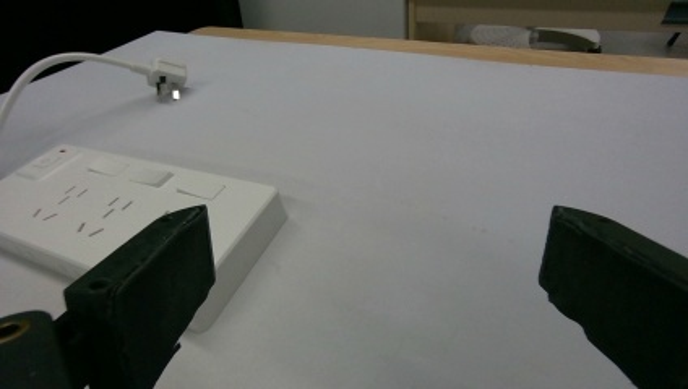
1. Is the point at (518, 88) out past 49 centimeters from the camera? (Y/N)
N.
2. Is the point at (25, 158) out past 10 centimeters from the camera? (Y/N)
Y.
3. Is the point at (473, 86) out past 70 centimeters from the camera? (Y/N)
N.
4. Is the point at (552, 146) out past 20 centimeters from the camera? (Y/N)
Y.
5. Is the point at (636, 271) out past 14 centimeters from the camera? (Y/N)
N.
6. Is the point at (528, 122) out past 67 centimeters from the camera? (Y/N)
N.
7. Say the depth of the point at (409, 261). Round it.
19 centimeters from the camera.
